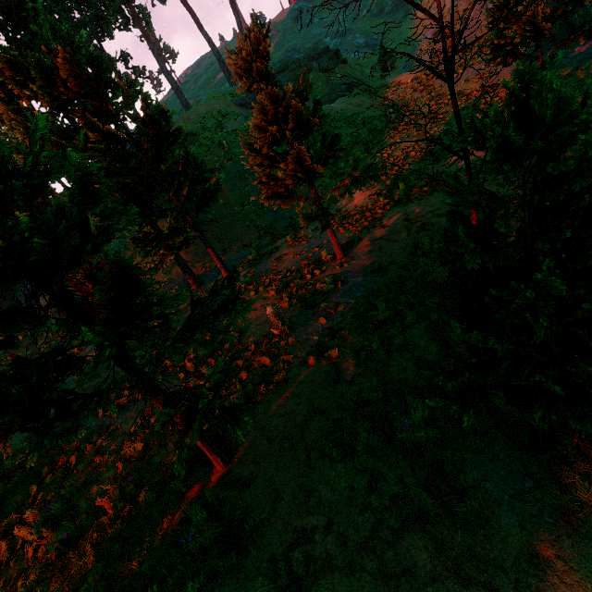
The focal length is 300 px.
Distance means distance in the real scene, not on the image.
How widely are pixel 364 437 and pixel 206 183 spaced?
922 centimetres

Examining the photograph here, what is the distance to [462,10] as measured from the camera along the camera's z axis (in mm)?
20766

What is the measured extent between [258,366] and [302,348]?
3.38ft

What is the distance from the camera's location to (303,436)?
15.1 ft

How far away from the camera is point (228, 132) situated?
19.2 meters

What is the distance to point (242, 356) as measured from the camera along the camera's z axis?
6910 millimetres

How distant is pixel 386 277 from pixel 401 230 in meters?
2.64

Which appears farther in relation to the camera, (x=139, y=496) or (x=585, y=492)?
(x=139, y=496)

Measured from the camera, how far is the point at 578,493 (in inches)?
113

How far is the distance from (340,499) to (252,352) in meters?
3.81

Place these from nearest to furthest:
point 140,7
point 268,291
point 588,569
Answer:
point 588,569, point 268,291, point 140,7

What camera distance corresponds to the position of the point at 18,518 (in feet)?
17.2

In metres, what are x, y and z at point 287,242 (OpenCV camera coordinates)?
(-0.41, -2.50, 13.94)

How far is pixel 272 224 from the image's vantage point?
17469 millimetres

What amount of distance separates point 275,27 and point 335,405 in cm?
7072

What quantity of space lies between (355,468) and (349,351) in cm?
202

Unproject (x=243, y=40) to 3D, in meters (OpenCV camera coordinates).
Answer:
(-1.16, -5.68, 6.57)

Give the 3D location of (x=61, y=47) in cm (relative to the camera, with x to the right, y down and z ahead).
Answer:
(-678, -718, 856)

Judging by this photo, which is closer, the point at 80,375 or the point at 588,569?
the point at 588,569

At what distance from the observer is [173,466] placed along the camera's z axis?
5113 mm

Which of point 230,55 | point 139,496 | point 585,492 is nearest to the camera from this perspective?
point 585,492

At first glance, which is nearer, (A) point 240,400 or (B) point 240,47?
(A) point 240,400

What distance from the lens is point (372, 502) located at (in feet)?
11.5
